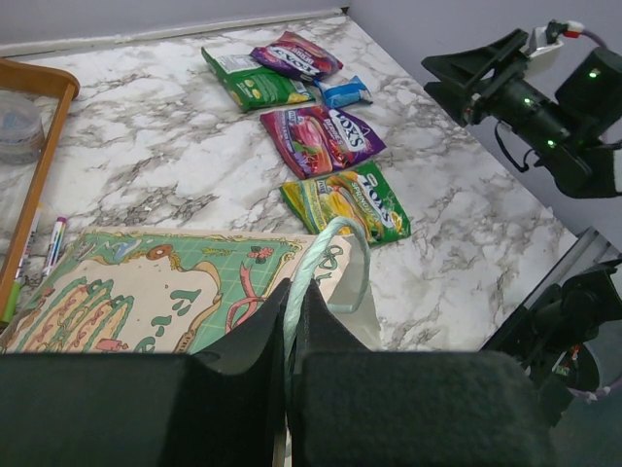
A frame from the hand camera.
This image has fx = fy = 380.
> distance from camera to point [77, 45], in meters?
0.587 meters
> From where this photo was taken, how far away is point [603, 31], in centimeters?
60.3 centimeters
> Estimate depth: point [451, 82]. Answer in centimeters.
49.4 centimeters
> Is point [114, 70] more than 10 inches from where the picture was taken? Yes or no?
Yes
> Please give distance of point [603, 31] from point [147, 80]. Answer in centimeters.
72.8 centimeters
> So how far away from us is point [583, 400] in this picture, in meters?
0.524 meters
